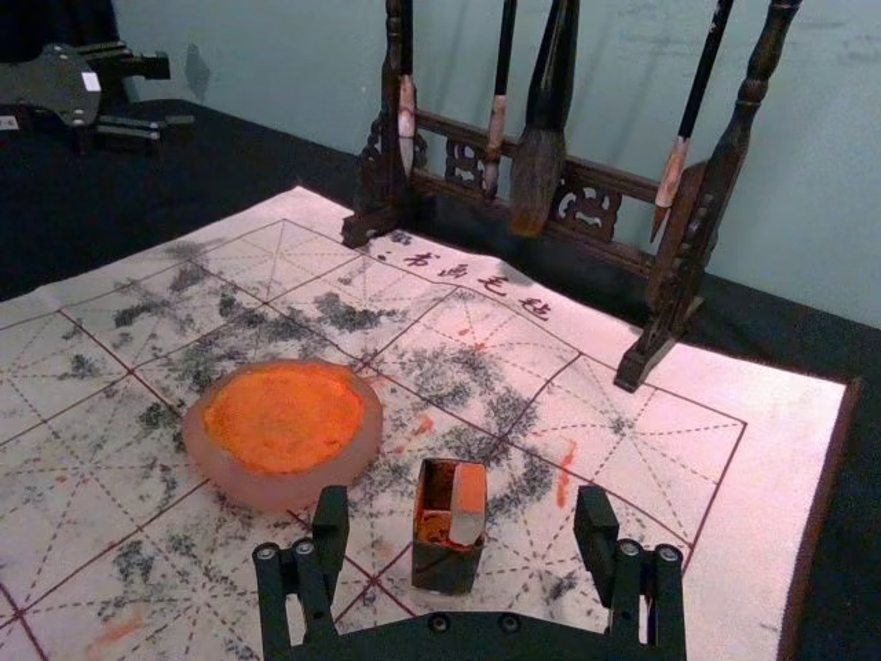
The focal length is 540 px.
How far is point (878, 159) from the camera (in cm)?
34.3
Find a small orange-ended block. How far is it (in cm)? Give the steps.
Location: (470, 481)
Endpoints: (466, 544), (470, 463)
Span in pixels = sqrt((470 - 466)^2 + (544 - 463)^2) = 81 px
Real span ≈ 2.8 cm
Depth = focal length * real span / span in pixels = 540 * 2.8 / 81 = 18.7 cm
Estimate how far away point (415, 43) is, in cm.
52.0
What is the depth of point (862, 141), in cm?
34.5
